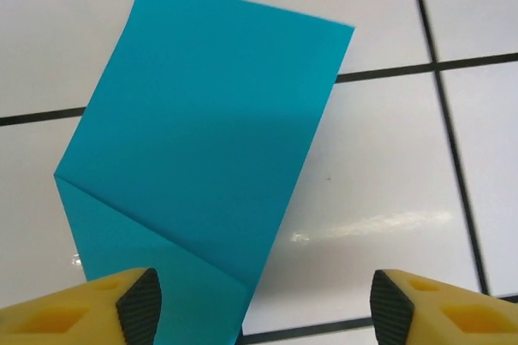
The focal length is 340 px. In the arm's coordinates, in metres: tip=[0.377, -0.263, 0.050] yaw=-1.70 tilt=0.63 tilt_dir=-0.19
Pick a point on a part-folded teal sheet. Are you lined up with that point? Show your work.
Part-folded teal sheet: pixel (177, 174)
Spot straight below the gripper: (260, 265)
Gap right in the image ≈ -0.034 m
Gap up in the image ≈ 0.037 m
Image right, in the arm's axes = (cos(yaw), sin(yaw)) = (cos(-1.70), sin(-1.70)) = (-0.129, -0.992)
Image up, in the arm's axes = (-sin(yaw), cos(yaw)) = (0.992, -0.129)
Move = gap right × image right + gap up × image up = -0.034 × (-0.129, -0.992) + 0.037 × (0.992, -0.129) = (0.041, 0.029) m
Goal = tip + move = (0.377, -0.263) + (0.041, 0.029) = (0.418, -0.234) m
Length of the move = √(0.041² + 0.029²) = 0.050 m
Lined up (within 0.02 m)? 0.050 ≥ 0.02, so no
